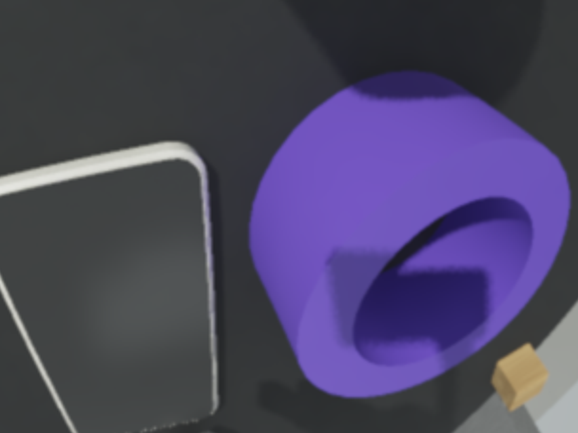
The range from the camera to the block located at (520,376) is 0.328 m.
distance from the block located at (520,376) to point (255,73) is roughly 0.307 m
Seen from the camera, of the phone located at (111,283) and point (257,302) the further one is point (257,302).
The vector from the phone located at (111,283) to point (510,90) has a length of 0.174 m.
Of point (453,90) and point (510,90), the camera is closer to point (453,90).
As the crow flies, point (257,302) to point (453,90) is 0.114 m.
